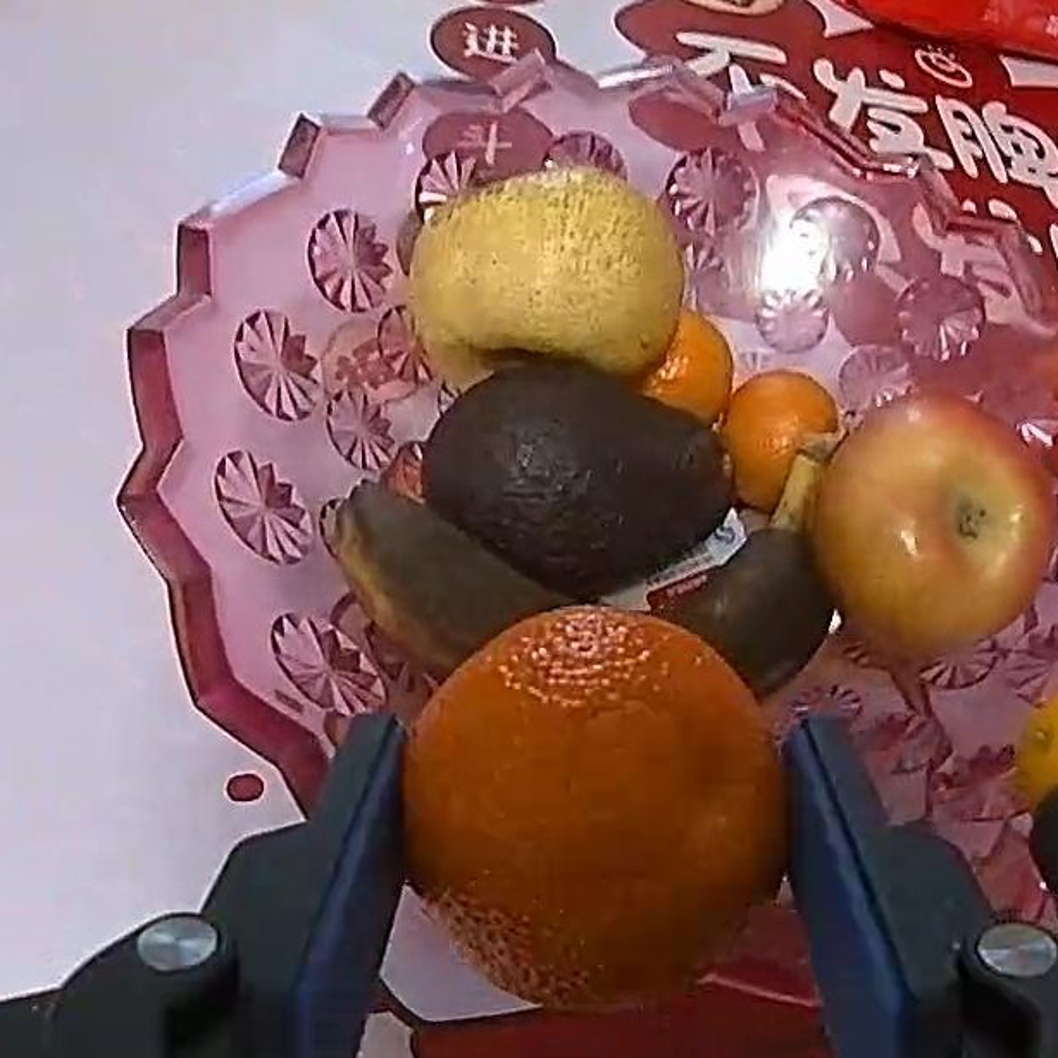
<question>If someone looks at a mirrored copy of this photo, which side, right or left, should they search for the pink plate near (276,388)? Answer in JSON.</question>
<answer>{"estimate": "right"}</answer>
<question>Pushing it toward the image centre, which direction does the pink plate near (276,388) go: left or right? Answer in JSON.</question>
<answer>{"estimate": "right"}</answer>
